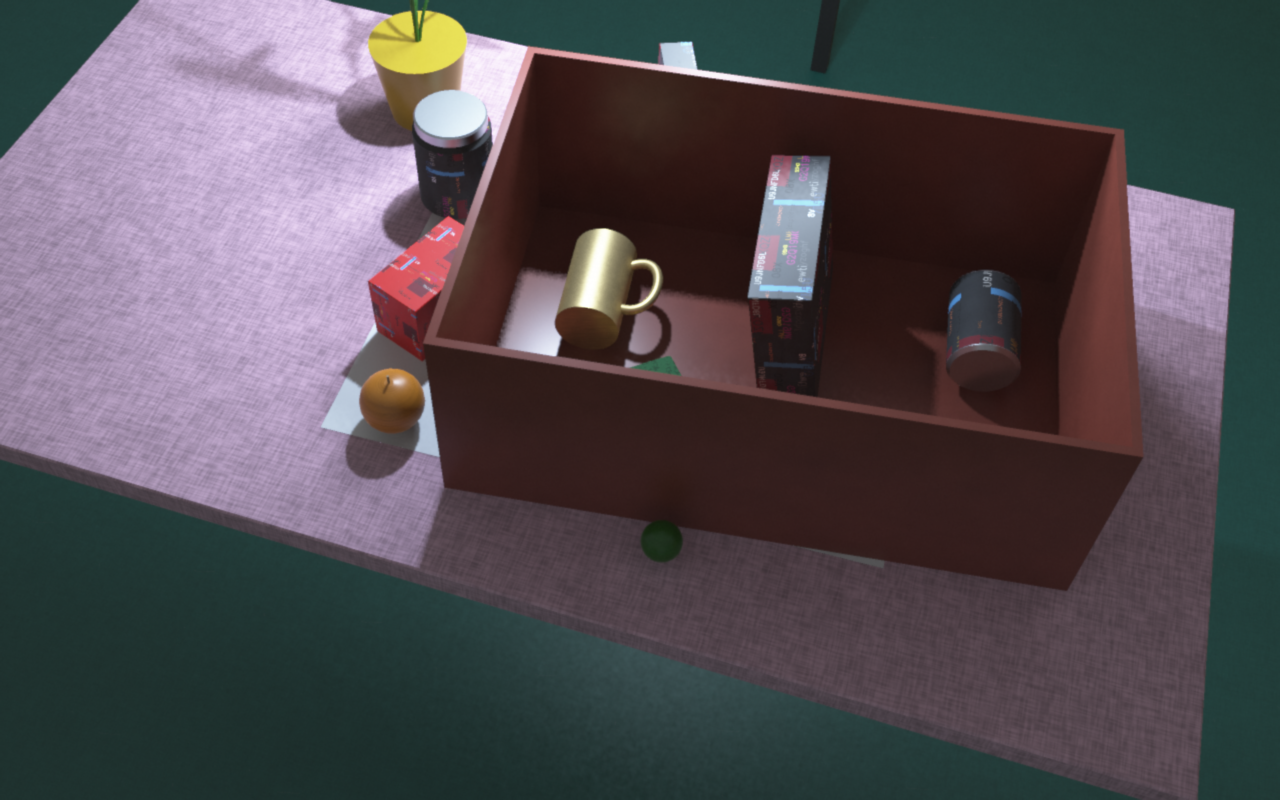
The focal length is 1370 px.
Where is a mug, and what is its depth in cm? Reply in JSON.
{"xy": [601, 289], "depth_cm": 140.2}
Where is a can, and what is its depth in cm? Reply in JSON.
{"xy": [984, 331], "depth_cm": 137.4}
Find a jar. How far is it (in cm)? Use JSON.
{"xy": [450, 150], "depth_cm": 146.4}
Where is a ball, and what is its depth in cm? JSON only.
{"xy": [661, 541], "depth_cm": 126.0}
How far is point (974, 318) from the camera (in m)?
1.39
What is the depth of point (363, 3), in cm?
319.9
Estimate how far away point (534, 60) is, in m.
1.40
